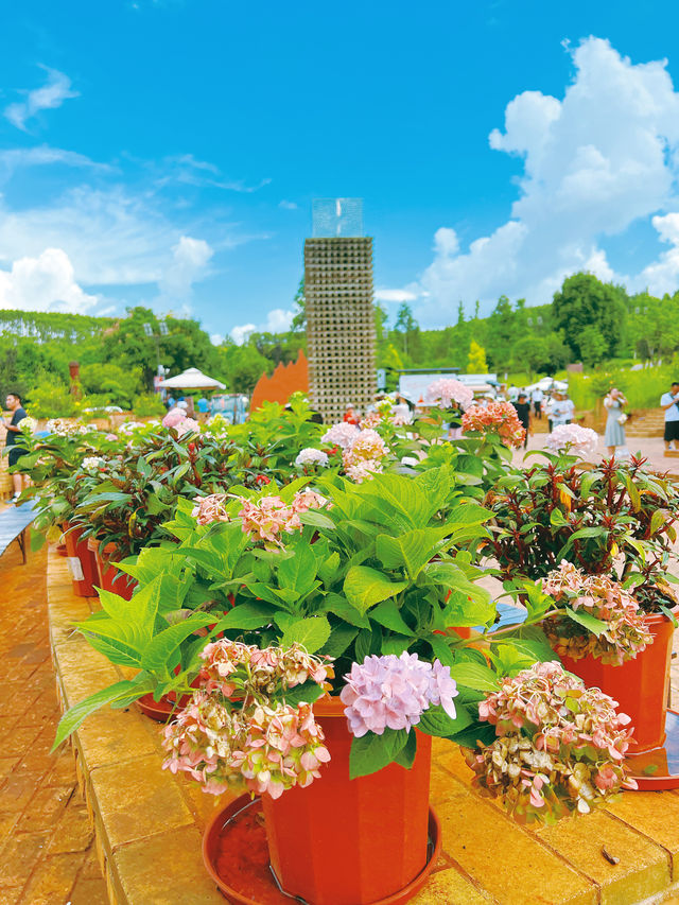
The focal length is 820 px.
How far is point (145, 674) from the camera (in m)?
1.022
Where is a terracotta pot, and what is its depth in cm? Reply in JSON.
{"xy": [351, 827], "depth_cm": 107.3}
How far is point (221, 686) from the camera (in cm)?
91.8
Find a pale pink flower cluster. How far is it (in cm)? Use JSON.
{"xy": [552, 746], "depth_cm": 91.5}
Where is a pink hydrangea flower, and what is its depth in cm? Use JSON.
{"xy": [395, 692], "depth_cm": 89.3}
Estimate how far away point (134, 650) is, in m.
1.029
